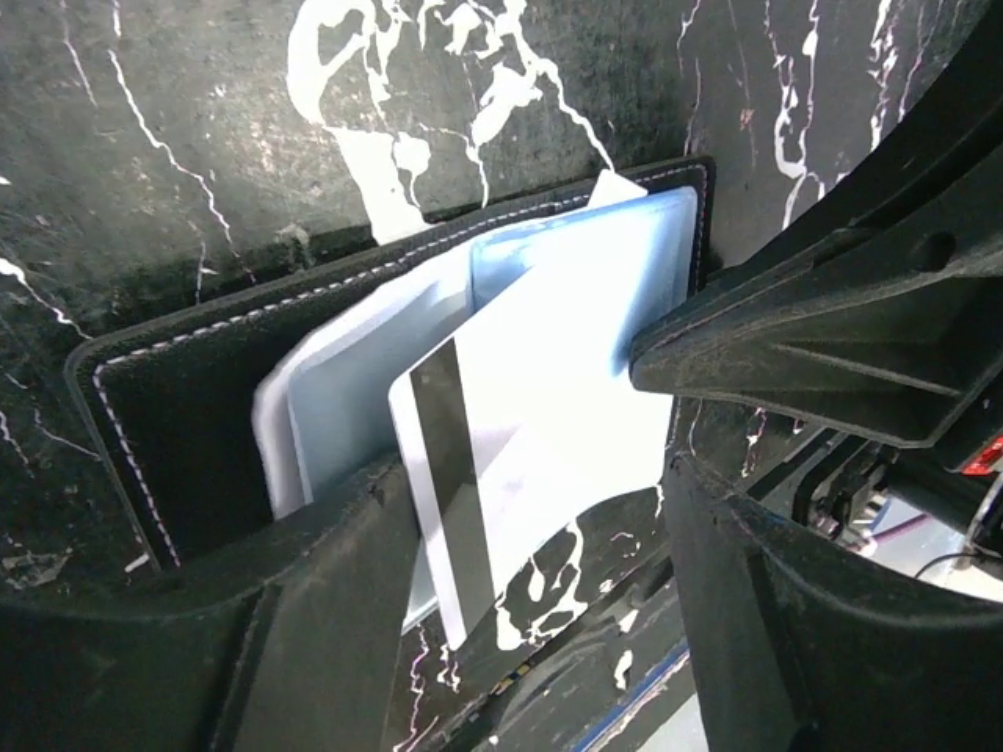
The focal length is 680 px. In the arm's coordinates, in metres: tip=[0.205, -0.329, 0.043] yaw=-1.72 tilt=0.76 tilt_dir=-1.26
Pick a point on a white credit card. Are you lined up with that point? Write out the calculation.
White credit card: pixel (528, 426)
Spot straight below the gripper: (504, 435)
Gap right in the image: about 0.009 m
Gap up in the image: about -0.003 m
Image right, in the arm's axes = (cos(yaw), sin(yaw)) = (cos(-1.72), sin(-1.72)) = (-0.149, -0.989)
Image up, in the arm's axes = (-sin(yaw), cos(yaw)) = (0.989, -0.149)
Move = gap right * image right + gap up * image up = 0.009 * (-0.149, -0.989) + (-0.003) * (0.989, -0.149) = (-0.004, -0.008) m
New position = tip + move = (0.205, -0.329) + (-0.004, -0.008) = (0.201, -0.337) m
Length of the move = sqrt((-0.004)^2 + (-0.008)^2) = 0.009 m
Lined up (within 0.02 m)? 0.009 < 0.02, so yes
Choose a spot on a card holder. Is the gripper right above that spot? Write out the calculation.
Card holder: pixel (165, 376)
Spot straight below the gripper: (504, 435)
Gap right in the image: about -0.060 m
Gap up in the image: about 0.032 m
Image right, in the arm's axes = (cos(yaw), sin(yaw)) = (cos(-1.72), sin(-1.72)) = (-0.149, -0.989)
Image up, in the arm's axes = (-sin(yaw), cos(yaw)) = (0.989, -0.149)
Move = gap right * image right + gap up * image up = -0.060 * (-0.149, -0.989) + 0.032 * (0.989, -0.149) = (0.041, 0.055) m
New position = tip + move = (0.205, -0.329) + (0.041, 0.055) = (0.246, -0.274) m
Length of the move = sqrt(0.041^2 + 0.055^2) = 0.069 m
Lined up (within 0.02 m)? 0.069 >= 0.02, so no
